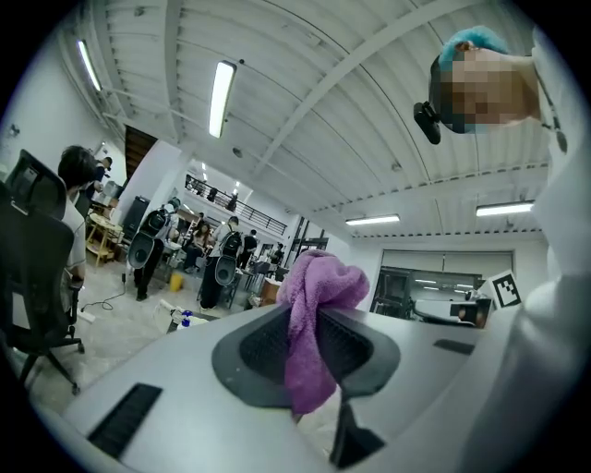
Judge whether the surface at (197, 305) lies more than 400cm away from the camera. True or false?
False.
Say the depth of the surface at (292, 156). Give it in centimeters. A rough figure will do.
210cm, roughly.
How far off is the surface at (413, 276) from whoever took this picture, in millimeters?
Maybe 3033mm.
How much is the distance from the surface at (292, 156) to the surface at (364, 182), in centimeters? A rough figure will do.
My estimate is 126cm.
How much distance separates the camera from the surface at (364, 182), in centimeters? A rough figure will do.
Its depth is about 209cm.
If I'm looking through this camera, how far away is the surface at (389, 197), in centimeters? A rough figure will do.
I'd estimate 217cm.
